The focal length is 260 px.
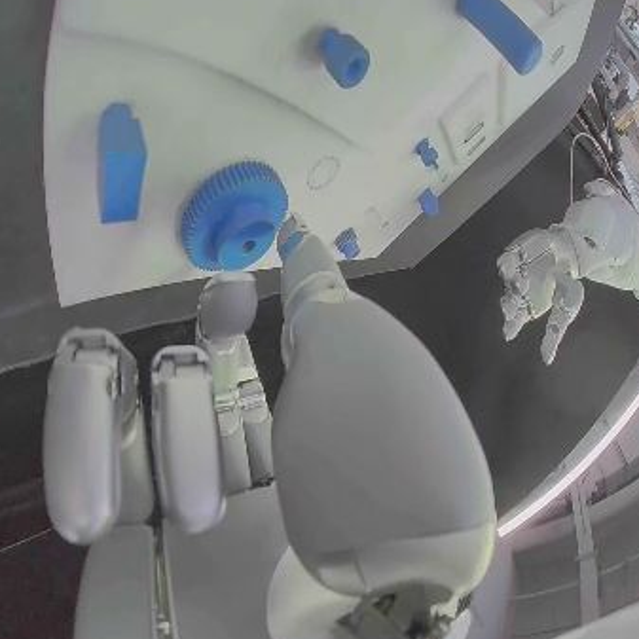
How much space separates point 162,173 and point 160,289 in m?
0.077

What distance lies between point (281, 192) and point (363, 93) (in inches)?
2.19

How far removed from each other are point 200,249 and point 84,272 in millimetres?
60

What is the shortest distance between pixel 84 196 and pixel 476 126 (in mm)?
284

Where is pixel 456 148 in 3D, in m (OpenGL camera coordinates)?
(0.132, 0.130, -0.207)

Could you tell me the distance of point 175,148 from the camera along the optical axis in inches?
3.16

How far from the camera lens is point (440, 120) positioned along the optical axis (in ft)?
0.548

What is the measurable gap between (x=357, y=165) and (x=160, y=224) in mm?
129

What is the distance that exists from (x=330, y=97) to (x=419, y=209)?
0.920 feet

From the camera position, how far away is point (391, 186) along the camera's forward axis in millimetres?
225

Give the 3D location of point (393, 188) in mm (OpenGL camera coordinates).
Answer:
(72, 100, -229)

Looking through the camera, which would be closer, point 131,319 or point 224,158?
point 224,158

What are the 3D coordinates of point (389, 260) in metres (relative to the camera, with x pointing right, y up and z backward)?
(0.139, 0.093, -0.491)

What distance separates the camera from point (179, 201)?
0.101m

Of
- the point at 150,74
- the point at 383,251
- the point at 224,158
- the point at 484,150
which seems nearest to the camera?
the point at 150,74

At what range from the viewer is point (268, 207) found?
0.124 metres

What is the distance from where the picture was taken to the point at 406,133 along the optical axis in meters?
0.163

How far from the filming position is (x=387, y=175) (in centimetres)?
20.1

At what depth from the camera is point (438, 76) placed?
111mm

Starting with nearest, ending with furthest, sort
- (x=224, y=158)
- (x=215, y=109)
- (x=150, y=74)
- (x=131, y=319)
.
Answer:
1. (x=150, y=74)
2. (x=215, y=109)
3. (x=224, y=158)
4. (x=131, y=319)

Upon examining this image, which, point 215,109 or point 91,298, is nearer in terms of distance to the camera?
point 215,109

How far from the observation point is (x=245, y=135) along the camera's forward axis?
97 millimetres
